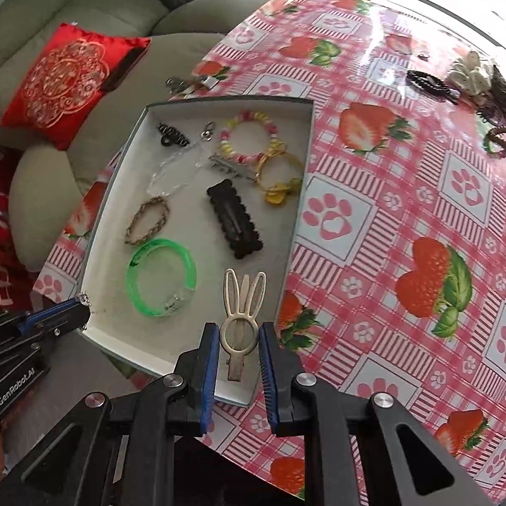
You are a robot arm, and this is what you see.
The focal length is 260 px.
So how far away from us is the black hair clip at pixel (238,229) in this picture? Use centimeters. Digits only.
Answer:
23.5
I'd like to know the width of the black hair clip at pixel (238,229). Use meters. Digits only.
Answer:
0.028
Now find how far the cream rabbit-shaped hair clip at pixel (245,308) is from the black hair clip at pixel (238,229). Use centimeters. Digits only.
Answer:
12.4
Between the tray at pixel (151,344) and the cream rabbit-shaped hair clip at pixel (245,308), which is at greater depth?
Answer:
tray
